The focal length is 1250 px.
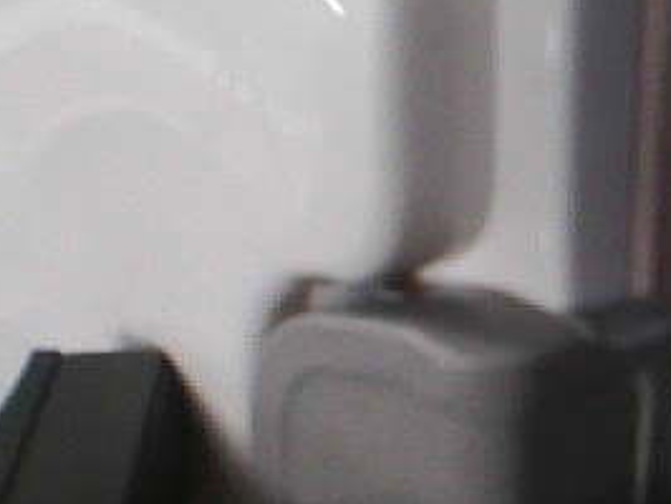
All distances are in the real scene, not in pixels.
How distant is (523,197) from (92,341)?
54 mm

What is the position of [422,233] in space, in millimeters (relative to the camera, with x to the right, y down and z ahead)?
(7, -1, 94)

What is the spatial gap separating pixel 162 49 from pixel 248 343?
0.03 meters

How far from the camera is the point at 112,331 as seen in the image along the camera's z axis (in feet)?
0.42

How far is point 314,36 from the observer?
9.3 cm

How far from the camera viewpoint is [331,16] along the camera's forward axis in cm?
9.1

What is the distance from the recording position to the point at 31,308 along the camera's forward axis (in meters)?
0.14

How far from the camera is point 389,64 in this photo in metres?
0.09

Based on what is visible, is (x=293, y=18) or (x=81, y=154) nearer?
(x=293, y=18)

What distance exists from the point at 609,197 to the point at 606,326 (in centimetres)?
1.0

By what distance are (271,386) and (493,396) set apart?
0.02 metres

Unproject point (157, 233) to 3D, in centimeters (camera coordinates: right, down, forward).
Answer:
(-1.6, -0.2, 11.5)

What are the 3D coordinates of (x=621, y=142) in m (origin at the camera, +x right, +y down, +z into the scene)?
(0.021, -0.008, 0.091)

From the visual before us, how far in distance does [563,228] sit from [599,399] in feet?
0.04

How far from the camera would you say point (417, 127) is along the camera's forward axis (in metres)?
0.09

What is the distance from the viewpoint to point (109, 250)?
122 mm

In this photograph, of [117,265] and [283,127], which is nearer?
[283,127]

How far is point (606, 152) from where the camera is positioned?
0.09 m

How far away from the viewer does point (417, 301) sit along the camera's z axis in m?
0.09

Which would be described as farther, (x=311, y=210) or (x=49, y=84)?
(x=49, y=84)
